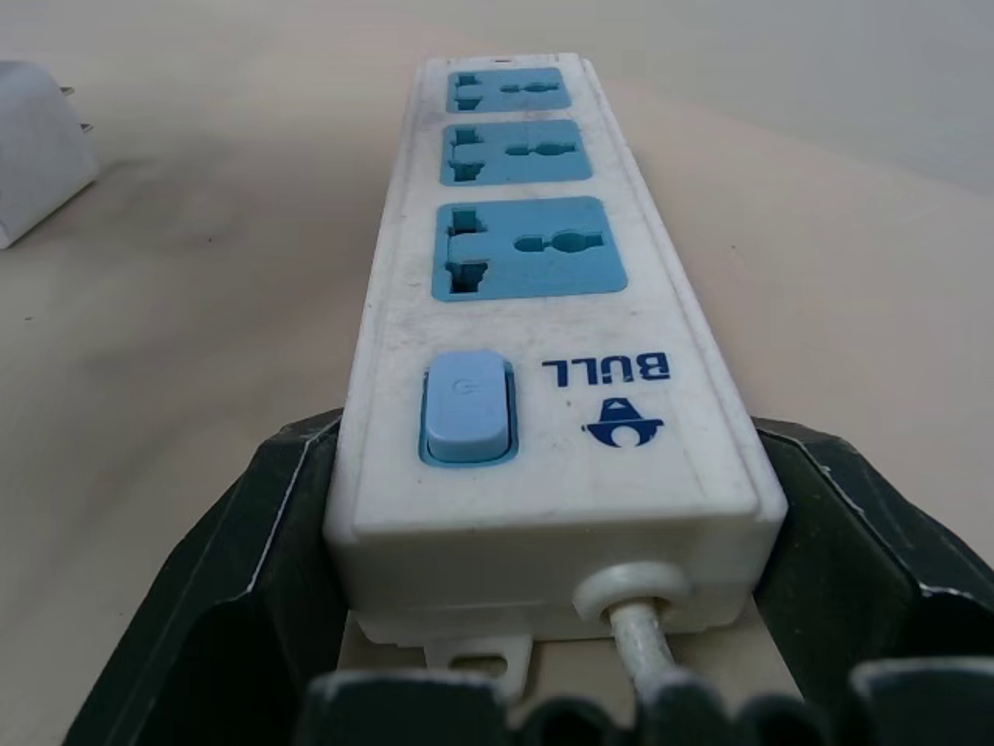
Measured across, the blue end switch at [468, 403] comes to 0.010m.
